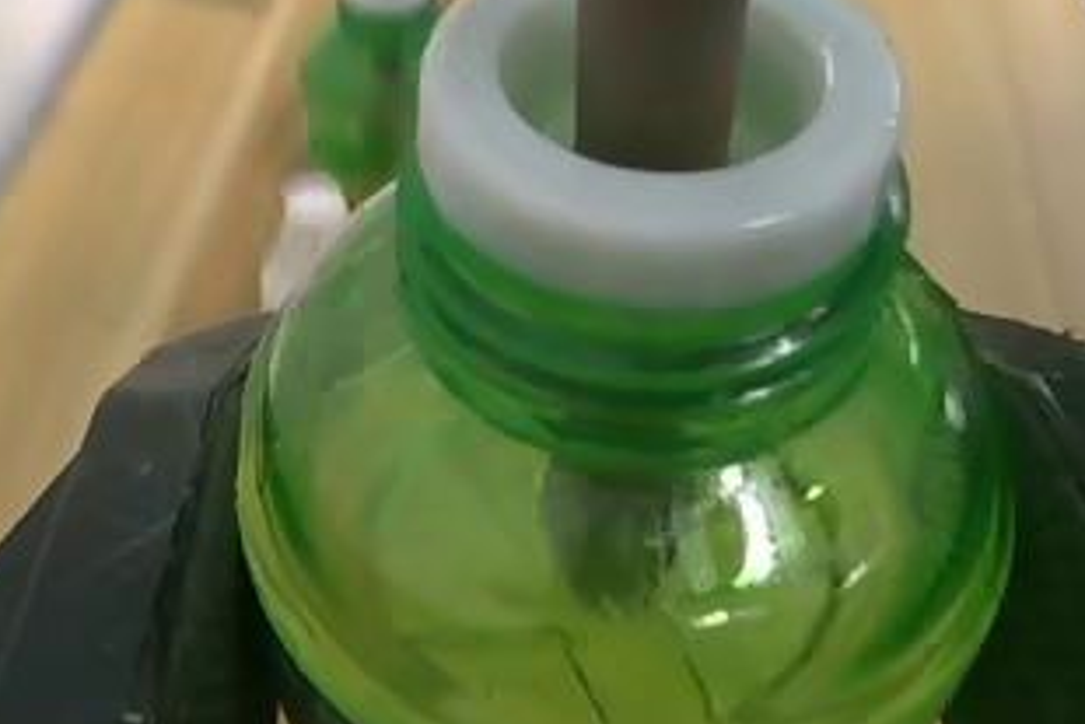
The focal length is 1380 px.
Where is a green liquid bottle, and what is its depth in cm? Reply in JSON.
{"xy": [628, 505], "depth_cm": 6.5}
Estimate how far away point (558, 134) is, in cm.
7.0
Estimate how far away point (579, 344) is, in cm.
6.1
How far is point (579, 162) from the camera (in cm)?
5.9
